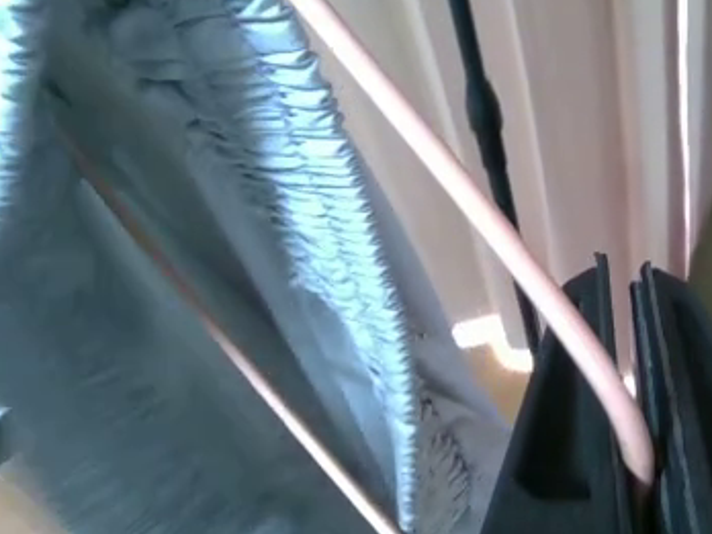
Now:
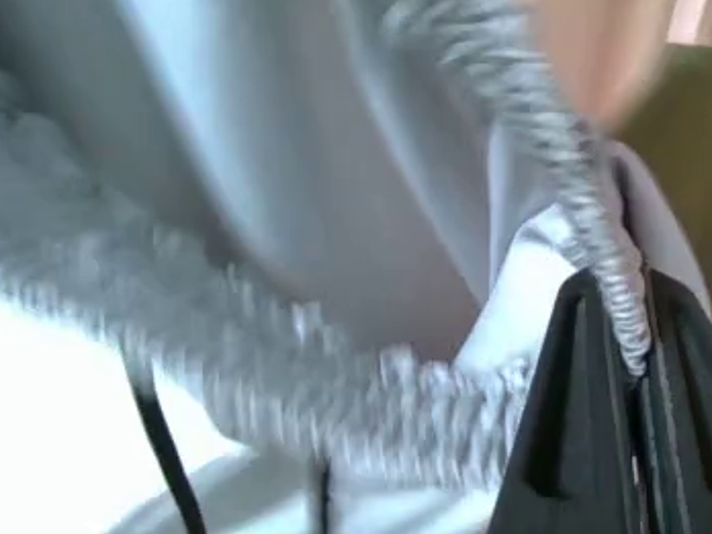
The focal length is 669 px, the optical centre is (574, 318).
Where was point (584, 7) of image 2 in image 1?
[590, 35]
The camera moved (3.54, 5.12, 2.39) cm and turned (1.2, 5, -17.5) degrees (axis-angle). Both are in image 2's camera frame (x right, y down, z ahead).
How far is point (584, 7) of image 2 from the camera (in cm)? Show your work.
In image 1: (590, 35)
Lens distortion: small
Without the rotation = (590, 35) rotated by (-1.2, -5, 17.5) degrees = (614, 61)
Shift in y = 61 - 7 = 54 px
Pixels from centre = 61 - 318 = -257 px
Depth = (focal length * move down - pixels from centre * move ahead) / shift = (669 * 5.12 - (-257) * 2.39) / 54 = (3425.28 - (-614.23)) / 54 = 4039.51 / 54 = 74.8 cm
